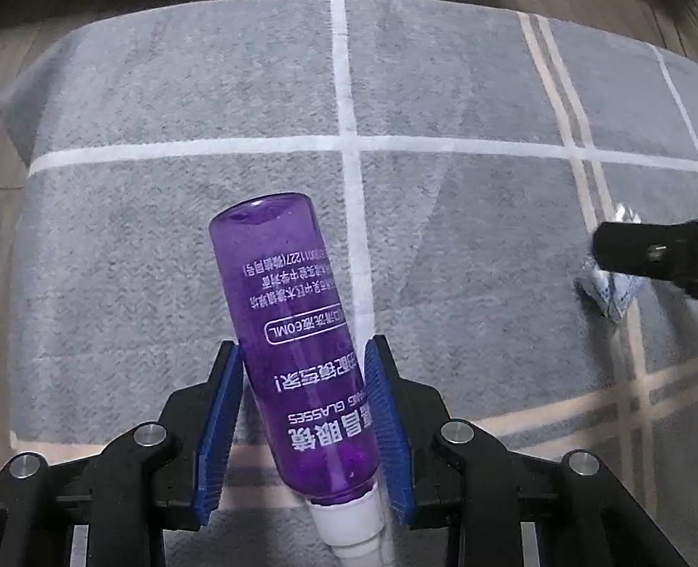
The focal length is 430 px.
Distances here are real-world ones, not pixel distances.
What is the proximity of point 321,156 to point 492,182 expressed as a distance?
7.5 cm

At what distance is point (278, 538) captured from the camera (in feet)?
0.421

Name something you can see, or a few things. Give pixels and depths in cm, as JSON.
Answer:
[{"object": "purple bottle", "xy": [289, 338], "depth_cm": 11.0}]

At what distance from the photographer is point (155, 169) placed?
0.155m

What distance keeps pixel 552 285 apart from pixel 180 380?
15.1 cm

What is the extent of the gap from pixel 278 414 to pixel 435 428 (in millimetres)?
44

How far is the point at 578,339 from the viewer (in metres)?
0.166

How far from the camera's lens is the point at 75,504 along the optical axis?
0.060 m

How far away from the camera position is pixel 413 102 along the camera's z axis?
7.19 inches

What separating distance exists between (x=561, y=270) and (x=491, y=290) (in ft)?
0.125

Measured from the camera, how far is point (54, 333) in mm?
131

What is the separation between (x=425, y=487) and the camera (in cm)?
6.9

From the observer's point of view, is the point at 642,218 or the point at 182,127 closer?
the point at 182,127

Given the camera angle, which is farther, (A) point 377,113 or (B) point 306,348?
(A) point 377,113

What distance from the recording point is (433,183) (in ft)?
0.568

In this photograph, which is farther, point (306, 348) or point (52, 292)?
point (52, 292)

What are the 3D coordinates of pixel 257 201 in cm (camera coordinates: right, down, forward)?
(-2.5, -2.2, 11.6)

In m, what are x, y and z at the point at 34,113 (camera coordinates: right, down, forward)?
(-0.174, -0.092, 0.179)
